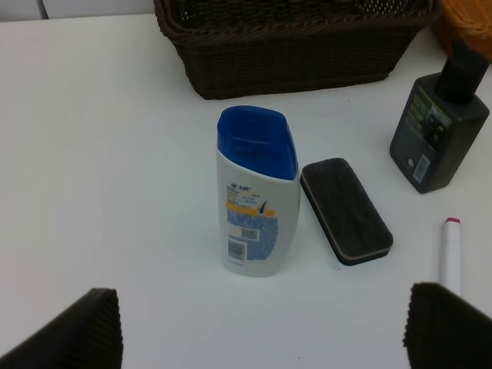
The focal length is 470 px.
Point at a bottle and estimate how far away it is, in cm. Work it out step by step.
Position in the image: (255, 192)
Edge pixels: (218, 193), (300, 188)
Apparent size = √((300 − 218)² + (193 − 188)²) = 82 px
True size ≈ 5.6 cm
Depth = focal length × true size ÷ apparent size = 470 × 5.6 ÷ 82 = 32.1 cm
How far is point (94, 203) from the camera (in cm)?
44.5
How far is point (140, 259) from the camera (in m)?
0.409
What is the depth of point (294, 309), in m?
0.384
